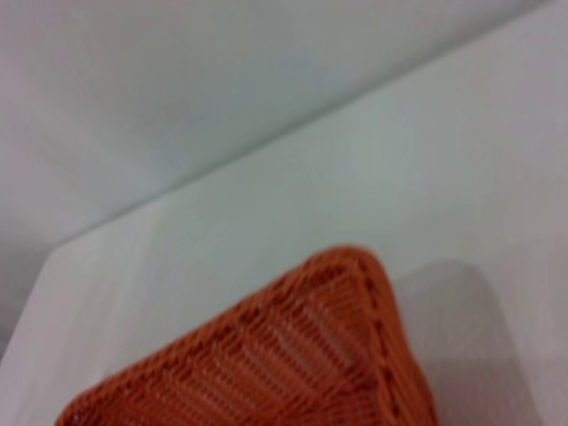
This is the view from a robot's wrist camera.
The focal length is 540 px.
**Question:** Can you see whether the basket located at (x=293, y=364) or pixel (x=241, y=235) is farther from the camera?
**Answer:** pixel (x=241, y=235)

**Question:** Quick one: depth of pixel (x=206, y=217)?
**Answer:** about 0.497m

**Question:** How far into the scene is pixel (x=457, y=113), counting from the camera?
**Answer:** about 0.372m

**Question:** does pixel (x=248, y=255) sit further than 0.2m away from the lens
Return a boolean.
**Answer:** true

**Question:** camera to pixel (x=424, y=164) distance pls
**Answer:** about 0.364m

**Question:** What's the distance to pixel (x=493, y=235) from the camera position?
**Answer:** about 0.303m

